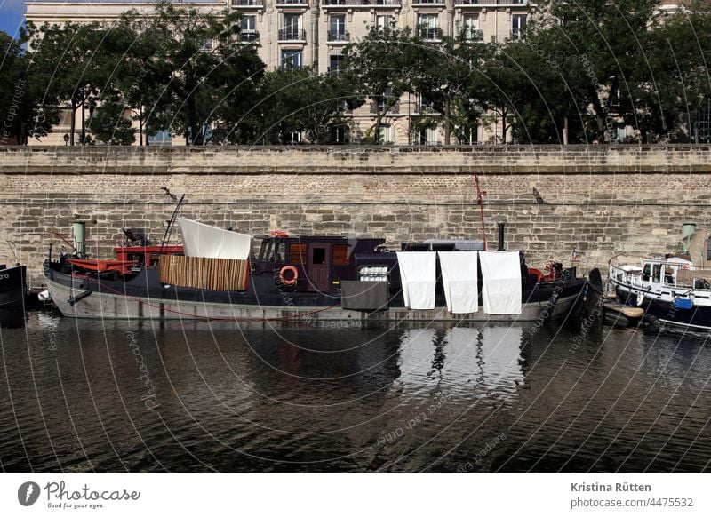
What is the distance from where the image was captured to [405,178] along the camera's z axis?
47.0m

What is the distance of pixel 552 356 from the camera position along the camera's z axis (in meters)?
30.3

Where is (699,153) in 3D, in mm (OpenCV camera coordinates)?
(18101, -5535, 45781)

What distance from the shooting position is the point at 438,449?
65.4 ft

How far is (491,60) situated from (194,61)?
19982mm

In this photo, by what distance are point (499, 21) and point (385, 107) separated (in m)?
16.5

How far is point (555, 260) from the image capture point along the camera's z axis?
45844 millimetres

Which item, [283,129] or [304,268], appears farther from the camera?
[283,129]

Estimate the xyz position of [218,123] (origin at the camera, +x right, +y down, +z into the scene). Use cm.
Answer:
(-1007, -988, 6391)

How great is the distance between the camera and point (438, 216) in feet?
153

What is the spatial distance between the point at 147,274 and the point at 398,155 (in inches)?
612

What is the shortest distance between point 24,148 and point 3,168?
1541mm

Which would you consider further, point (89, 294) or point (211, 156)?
point (211, 156)

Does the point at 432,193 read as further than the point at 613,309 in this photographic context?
Yes

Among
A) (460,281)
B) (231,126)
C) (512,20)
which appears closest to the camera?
(460,281)

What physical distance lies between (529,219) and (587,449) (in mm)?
27413

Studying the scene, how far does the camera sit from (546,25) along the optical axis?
58688mm

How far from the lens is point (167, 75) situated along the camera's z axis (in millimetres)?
50469

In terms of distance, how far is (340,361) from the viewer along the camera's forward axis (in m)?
29.5

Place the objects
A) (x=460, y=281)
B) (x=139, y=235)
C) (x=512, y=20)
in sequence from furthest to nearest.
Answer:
1. (x=512, y=20)
2. (x=139, y=235)
3. (x=460, y=281)

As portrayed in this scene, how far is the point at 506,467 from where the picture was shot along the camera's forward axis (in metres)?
18.7

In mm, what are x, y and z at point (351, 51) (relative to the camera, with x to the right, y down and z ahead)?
(-289, -14938, 62969)

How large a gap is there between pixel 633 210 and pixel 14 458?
3552 centimetres
